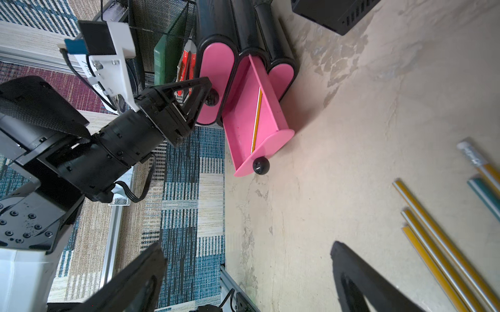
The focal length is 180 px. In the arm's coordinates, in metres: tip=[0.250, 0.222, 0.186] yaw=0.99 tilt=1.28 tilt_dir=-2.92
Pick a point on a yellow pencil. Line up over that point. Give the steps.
Yellow pencil: at (435, 270)
Where the gripper would land: (422, 236)
Error right in the picture ≈ 0.003 m
Error up in the picture ≈ -0.023 m
Picture right, in the arm's axes = (cos(yaw), sin(yaw)) = (cos(0.99), sin(0.99)) = (0.549, 0.836)
Picture up, in the arm's axes = (-sin(yaw), cos(yaw)) = (-0.836, 0.549)
Move = error right × picture right + error up × picture up = 0.003 × (0.549, 0.836) + (-0.023) × (-0.836, 0.549) = (0.021, -0.010) m
New position = tip + move = (0.250, 0.222) + (0.021, -0.010) = (0.271, 0.212) m
Length of the move = √(0.021² + (-0.010)²) = 0.023 m
Lined up before the move (within 0.02 m)? 0.023 ≥ 0.02, so no
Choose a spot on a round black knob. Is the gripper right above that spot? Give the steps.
Round black knob: at (261, 163)
Where the gripper would land: (422, 236)
Error right in the picture ≈ -0.174 m
Error up in the picture ≈ 0.093 m
Picture right, in the arm's axes = (cos(yaw), sin(yaw)) = (cos(0.99), sin(0.99)) = (0.549, 0.836)
Picture up, in the arm's axes = (-sin(yaw), cos(yaw)) = (-0.836, 0.549)
Move = error right × picture right + error up × picture up = -0.174 × (0.549, 0.836) + 0.093 × (-0.836, 0.549) = (-0.173, -0.094) m
New position = tip + move = (0.250, 0.222) + (-0.173, -0.094) = (0.077, 0.128) m
Length of the move = √((-0.173)² + (-0.094)²) = 0.197 m
Lined up (within 0.02 m)? 0.197 ≥ 0.02, so no
